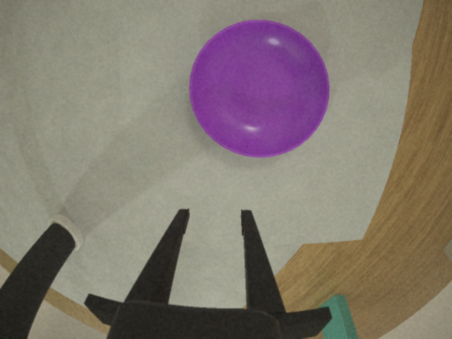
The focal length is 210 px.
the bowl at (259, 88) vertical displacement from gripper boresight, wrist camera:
up 3in
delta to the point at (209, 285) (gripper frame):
left 1in / down 12in / forward 6in
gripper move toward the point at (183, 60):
left 2in / up 4in / forward 6in
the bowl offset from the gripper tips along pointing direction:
5in
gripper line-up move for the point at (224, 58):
right 0in / up 4in
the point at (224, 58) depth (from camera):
8in
